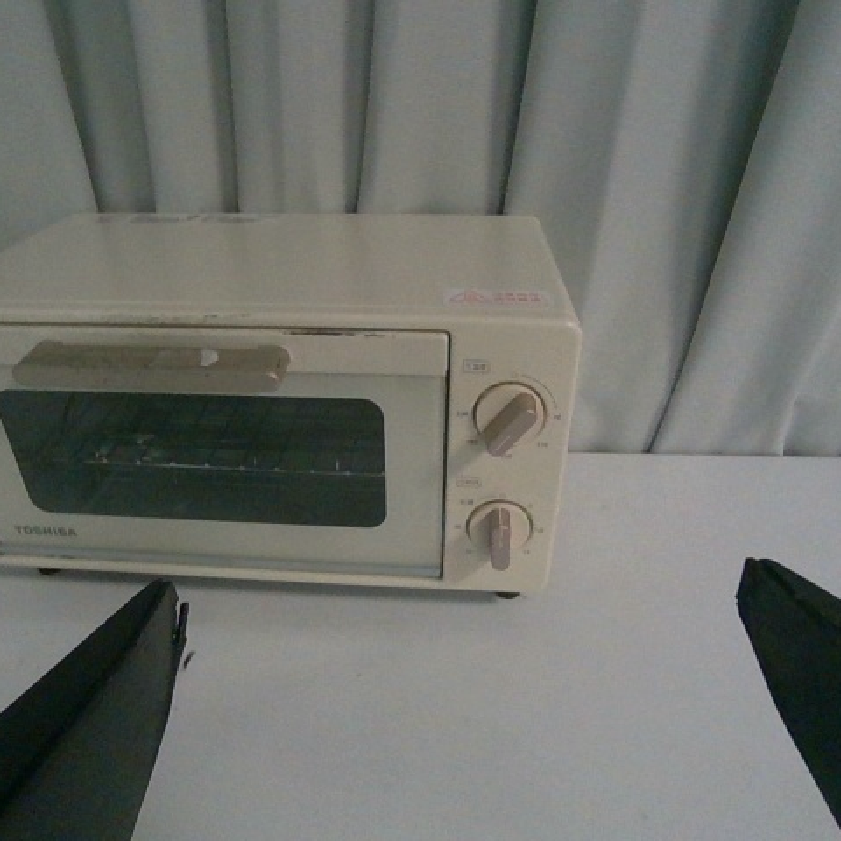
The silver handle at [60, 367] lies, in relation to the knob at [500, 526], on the left side of it in the image.
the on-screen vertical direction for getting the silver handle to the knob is down
